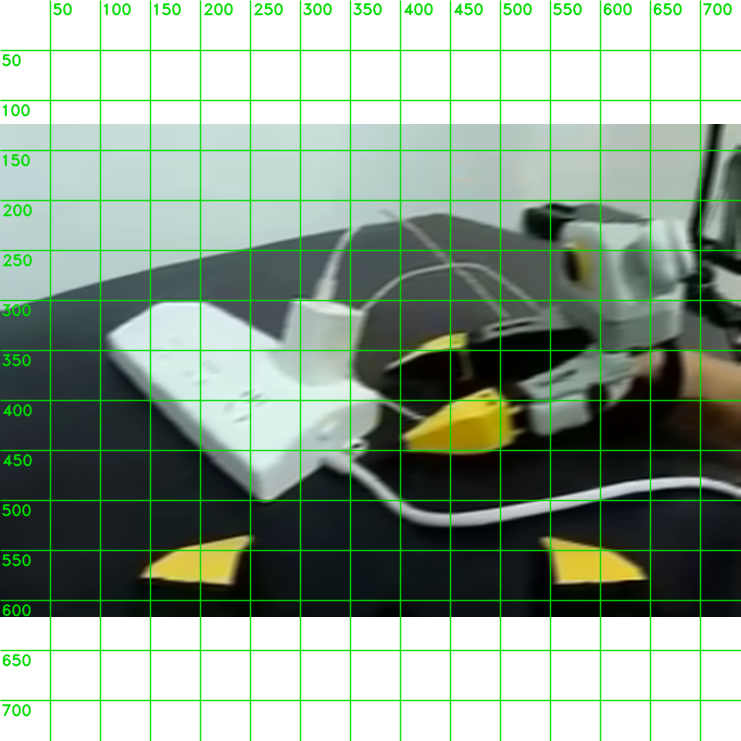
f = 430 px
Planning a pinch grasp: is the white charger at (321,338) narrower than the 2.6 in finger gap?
yes

